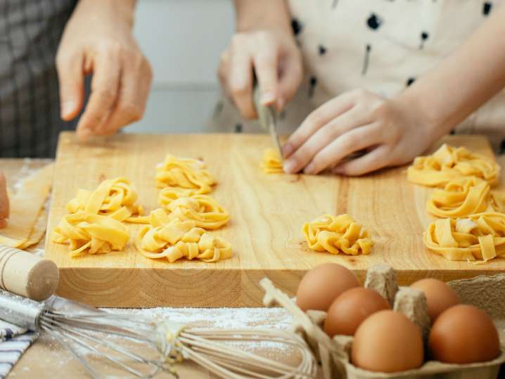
measured depth of the kitchen knife - 47.5 inches
the brown egg at <387, 343> vs point <432, 8> closest - the brown egg at <387, 343>
the kitchen knife at <267, 119> distance from the brown egg at <387, 343> - 19.7 inches
range to point <416, 209> - 42.0 inches
camera depth of point <302, 168> - 45.6 inches
viewer distance to point <133, 92> - 47.8 inches
3D dist point <302, 168> to point <133, 92> - 7.8 inches
